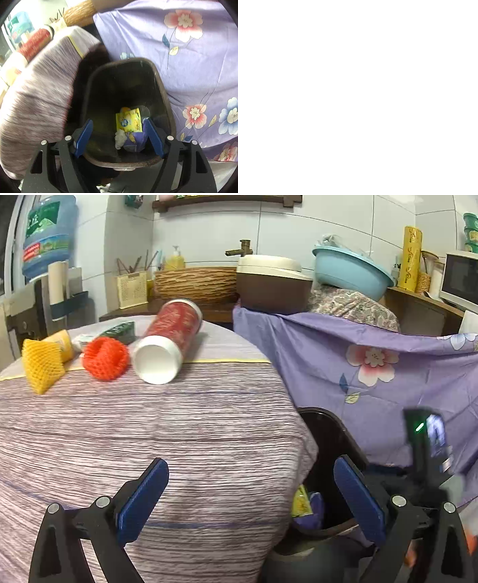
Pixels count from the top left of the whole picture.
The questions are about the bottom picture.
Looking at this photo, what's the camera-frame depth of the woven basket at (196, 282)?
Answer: 0.628m.
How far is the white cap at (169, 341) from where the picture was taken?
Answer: 0.246m.
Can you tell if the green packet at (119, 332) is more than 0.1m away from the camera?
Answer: Yes.
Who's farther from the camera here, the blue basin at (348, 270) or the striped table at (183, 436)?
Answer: The blue basin.
